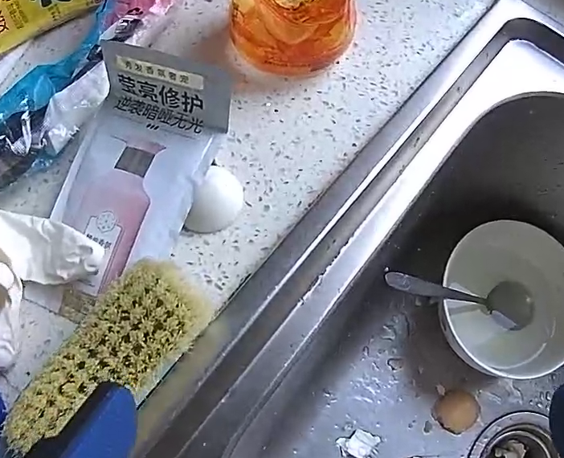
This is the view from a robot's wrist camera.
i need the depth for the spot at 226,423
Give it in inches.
The spot at 226,423 sits about 7.7 in away.
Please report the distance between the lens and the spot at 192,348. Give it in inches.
Somewhere near 7.8 in.
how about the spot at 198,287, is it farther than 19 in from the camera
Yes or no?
no
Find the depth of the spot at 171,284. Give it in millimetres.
Roughly 198 mm from the viewpoint.
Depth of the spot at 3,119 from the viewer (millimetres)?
About 227 mm from the camera.
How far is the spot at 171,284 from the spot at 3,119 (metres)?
approx 0.136 m
